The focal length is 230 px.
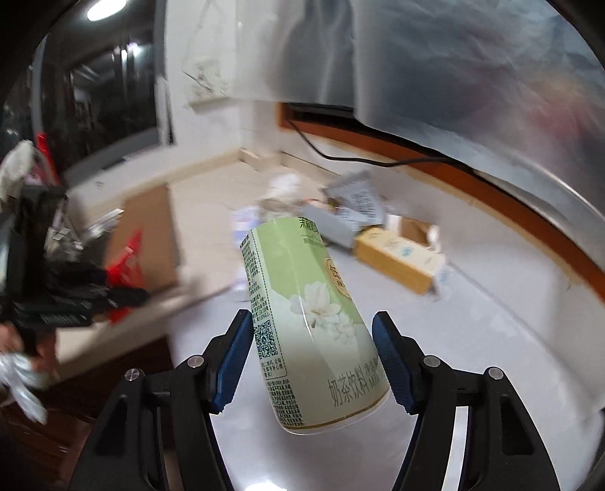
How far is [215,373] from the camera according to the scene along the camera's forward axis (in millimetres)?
69

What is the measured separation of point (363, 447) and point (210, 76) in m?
0.968

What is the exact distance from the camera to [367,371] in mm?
88

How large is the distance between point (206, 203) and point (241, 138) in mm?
409

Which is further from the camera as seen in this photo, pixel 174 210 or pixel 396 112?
pixel 174 210

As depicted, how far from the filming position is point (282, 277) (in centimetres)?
10.6

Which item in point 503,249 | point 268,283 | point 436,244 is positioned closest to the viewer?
point 268,283

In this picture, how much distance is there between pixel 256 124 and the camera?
63.3 cm

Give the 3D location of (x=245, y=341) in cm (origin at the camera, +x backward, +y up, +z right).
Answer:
(-9.6, -4.0, -2.9)

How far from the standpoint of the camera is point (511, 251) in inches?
9.49

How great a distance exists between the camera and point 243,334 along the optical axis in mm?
96

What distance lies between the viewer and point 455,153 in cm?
19.7

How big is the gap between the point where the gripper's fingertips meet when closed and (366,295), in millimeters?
186

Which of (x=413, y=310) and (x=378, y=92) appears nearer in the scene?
(x=378, y=92)

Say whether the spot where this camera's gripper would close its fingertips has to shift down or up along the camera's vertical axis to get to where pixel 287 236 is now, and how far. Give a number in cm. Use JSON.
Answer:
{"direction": "up", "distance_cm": 4.5}

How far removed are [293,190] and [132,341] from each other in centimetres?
34.9

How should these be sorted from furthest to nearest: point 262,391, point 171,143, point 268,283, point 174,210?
point 171,143 > point 174,210 > point 262,391 > point 268,283

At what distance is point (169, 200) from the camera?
0.498 m

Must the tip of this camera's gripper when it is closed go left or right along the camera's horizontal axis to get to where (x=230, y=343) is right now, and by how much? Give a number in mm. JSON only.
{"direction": "left", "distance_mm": 33}

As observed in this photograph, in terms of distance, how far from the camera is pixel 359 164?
439 mm

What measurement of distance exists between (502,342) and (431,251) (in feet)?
0.569

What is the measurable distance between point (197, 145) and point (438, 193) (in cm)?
76.4

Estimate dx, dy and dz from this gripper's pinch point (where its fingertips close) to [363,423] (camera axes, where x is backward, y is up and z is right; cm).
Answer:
(-4.7, -12.8, 5.0)

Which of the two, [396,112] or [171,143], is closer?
[396,112]

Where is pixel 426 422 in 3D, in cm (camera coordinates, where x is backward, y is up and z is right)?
(-4.6, -4.7, 3.2)

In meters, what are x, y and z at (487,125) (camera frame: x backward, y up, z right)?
(-0.162, 0.132, 0.183)

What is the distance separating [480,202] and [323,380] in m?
0.323
